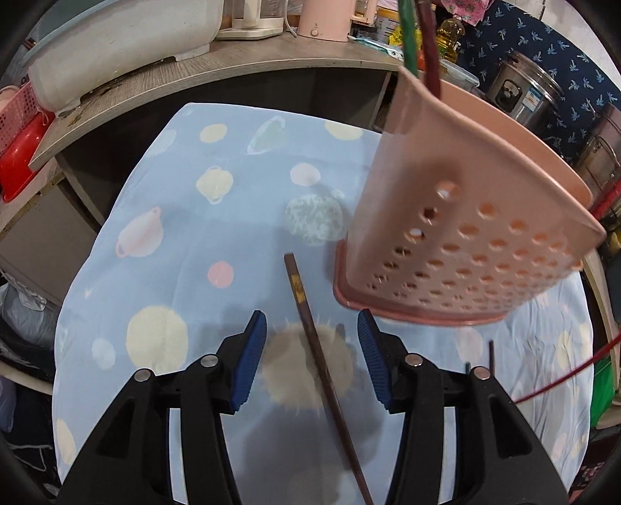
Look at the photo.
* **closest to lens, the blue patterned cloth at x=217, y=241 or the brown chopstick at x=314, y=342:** The brown chopstick
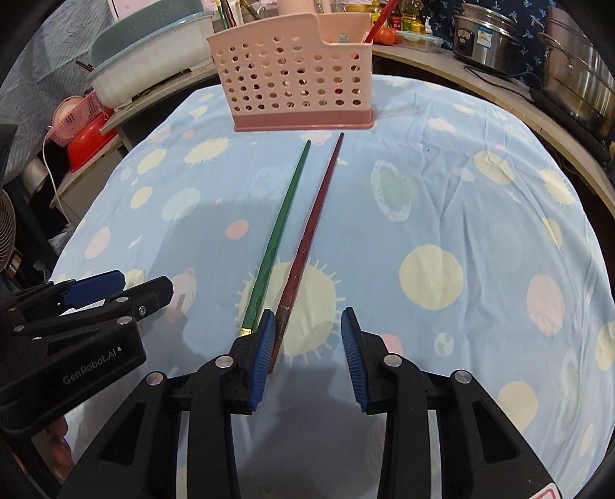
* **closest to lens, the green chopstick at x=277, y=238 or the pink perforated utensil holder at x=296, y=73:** The green chopstick
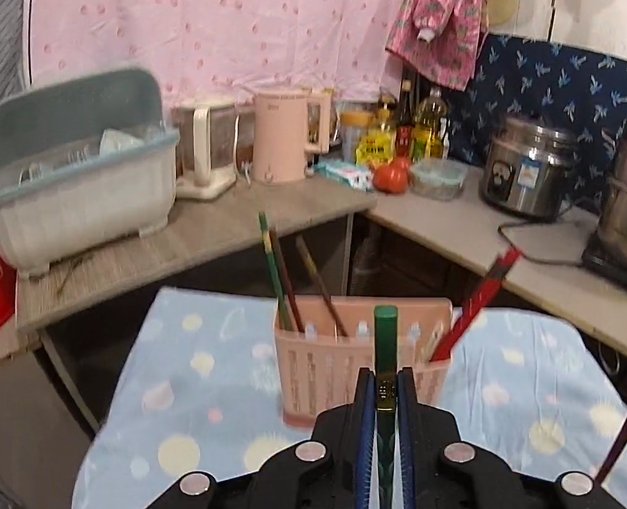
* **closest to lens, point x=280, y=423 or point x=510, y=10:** Point x=280, y=423
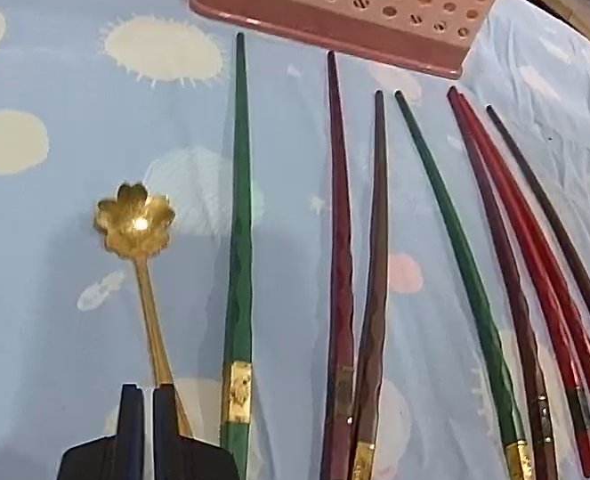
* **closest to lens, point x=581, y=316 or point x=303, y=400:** Point x=303, y=400
